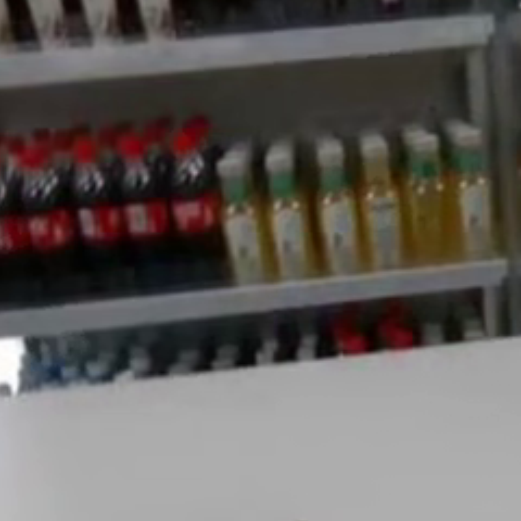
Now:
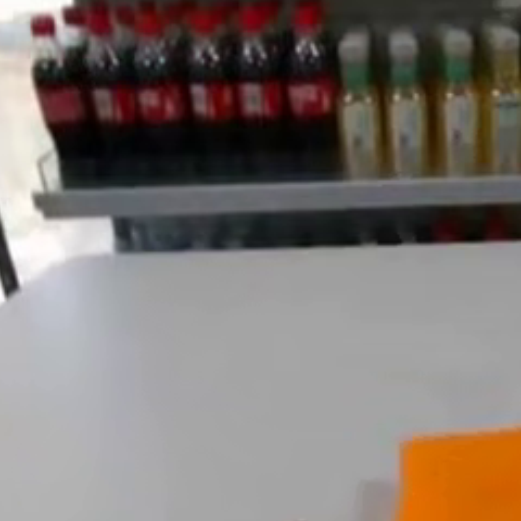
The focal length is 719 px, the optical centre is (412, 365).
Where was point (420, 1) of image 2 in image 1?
[303, 115]
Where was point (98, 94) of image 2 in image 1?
out of view
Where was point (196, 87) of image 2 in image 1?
[84, 212]
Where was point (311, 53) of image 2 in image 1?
[191, 173]
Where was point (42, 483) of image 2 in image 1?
out of view
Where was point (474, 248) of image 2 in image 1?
[305, 366]
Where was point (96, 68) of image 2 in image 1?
out of view
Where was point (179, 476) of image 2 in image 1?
out of view
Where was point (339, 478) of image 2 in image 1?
out of view
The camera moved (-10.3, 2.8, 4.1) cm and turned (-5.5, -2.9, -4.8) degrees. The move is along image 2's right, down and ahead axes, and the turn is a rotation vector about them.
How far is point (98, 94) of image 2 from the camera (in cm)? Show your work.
Same point in image 1: out of view, so can't triangulate
Depth by eye: about 101.0 cm
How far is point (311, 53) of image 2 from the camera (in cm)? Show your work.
Same point in image 1: (191, 173)
Lens distortion: small
Corrected for the turn = (191, 173) rotated by (5.5, 2.9, 4.8) degrees = (244, 83)
Parallax in x = 244 - 311 = -67 px
Pixels from centre = 244 - 412 = -168 px
Depth = (focal length * move right - pixels from centre * move ahead) / parallax = (719 * (-10.3) - (-168) * 4.1) / (-67) = (-7405.7 - (-688.8)) / (-67) = -6716.9 / (-67) = 100.3 cm
